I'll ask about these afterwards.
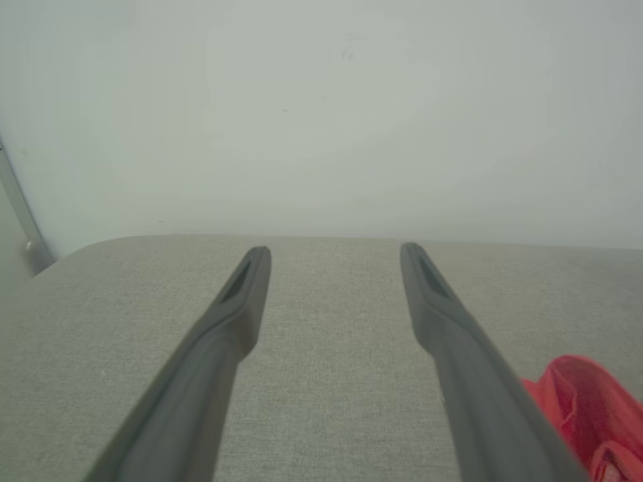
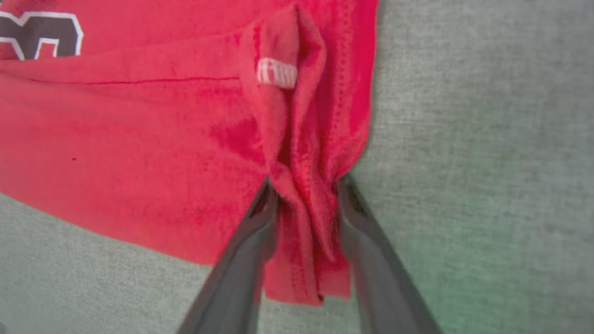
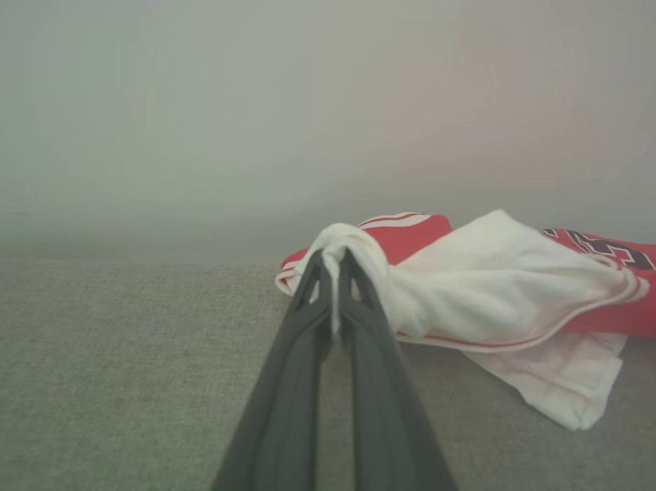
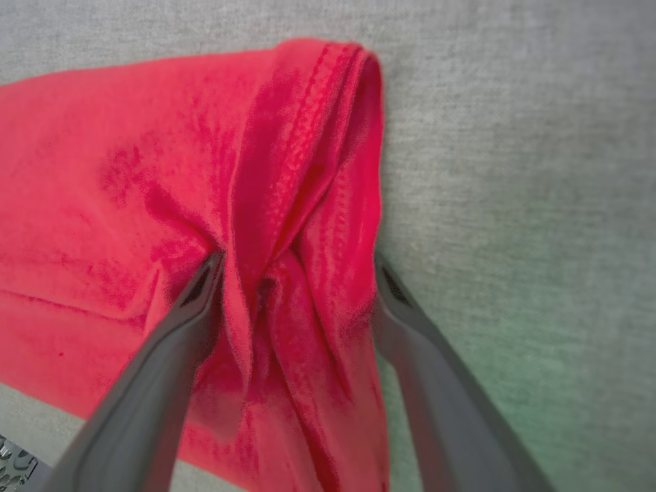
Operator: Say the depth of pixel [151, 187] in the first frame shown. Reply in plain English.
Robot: The camera is 0.686 metres from pixel [151, 187] in the first frame shown.
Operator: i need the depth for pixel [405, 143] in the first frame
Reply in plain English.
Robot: Somewhere near 0.596 metres.
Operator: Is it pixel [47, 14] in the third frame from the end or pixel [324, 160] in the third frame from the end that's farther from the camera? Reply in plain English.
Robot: Looks like pixel [47, 14] in the third frame from the end.
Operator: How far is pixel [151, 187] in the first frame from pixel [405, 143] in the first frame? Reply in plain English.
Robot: Looks like 0.512 metres.
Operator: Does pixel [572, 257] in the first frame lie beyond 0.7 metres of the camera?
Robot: no
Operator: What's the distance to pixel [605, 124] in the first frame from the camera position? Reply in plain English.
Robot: Approximately 0.545 metres.
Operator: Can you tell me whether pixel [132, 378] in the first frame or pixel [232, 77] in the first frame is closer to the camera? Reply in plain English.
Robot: Pixel [132, 378] in the first frame is closer.
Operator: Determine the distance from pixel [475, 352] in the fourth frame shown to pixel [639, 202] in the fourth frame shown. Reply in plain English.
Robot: Best guess: 0.052 metres.
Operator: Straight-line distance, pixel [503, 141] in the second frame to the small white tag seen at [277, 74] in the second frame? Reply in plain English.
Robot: 0.072 metres or so.
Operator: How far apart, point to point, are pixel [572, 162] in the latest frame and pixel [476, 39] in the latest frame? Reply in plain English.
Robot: Around 0.039 metres.
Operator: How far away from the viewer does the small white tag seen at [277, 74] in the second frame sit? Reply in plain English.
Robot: Roughly 0.081 metres from the viewpoint.
